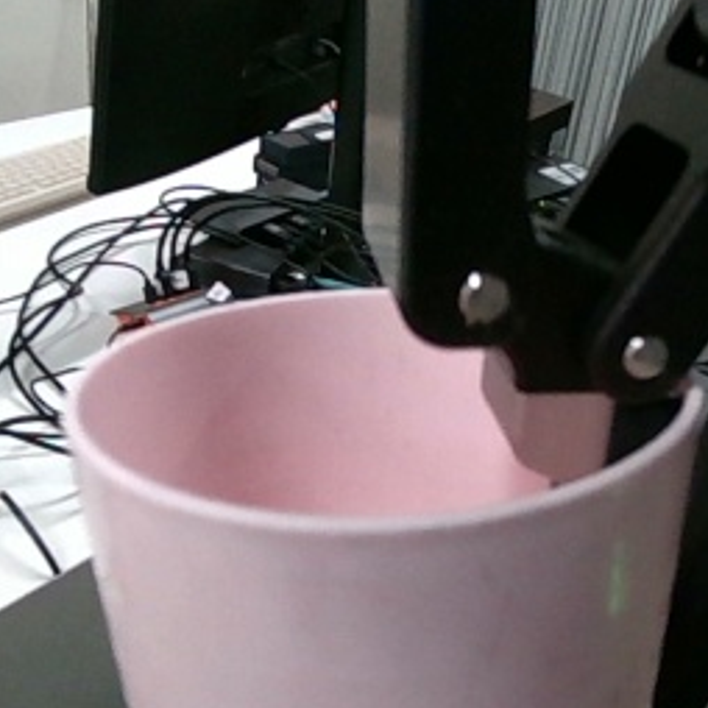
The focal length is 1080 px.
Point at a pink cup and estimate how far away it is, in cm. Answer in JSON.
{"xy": [391, 642], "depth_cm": 9.4}
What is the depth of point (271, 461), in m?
0.150
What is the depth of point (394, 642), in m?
0.094
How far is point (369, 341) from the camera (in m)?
0.152
